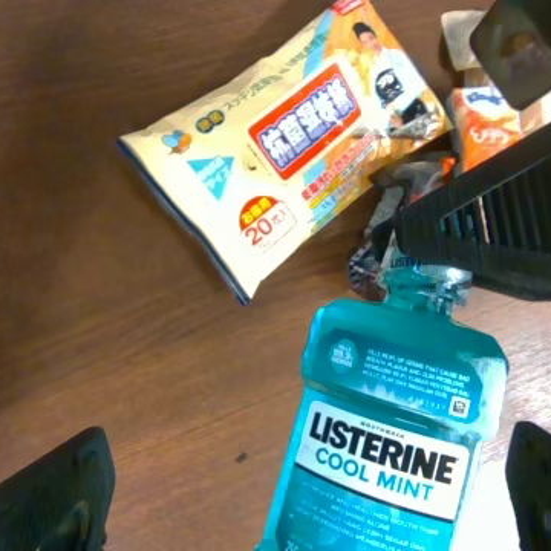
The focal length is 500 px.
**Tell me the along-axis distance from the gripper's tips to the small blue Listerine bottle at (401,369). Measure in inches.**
2.0

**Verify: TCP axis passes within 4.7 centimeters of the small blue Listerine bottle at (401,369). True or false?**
true

